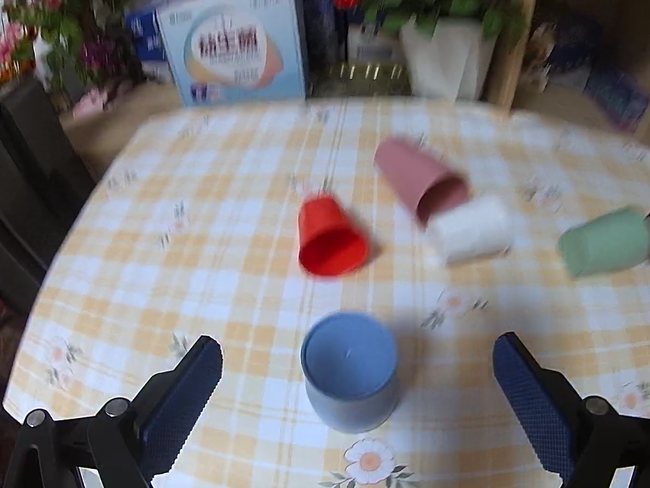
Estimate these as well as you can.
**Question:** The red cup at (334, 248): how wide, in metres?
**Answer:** 0.062 m

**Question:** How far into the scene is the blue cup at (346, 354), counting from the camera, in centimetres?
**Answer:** 17.9 cm

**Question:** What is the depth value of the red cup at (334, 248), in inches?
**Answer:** 13.5 in

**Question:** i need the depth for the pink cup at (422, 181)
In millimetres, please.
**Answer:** 320 mm

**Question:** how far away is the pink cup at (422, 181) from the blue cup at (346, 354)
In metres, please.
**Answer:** 0.199 m

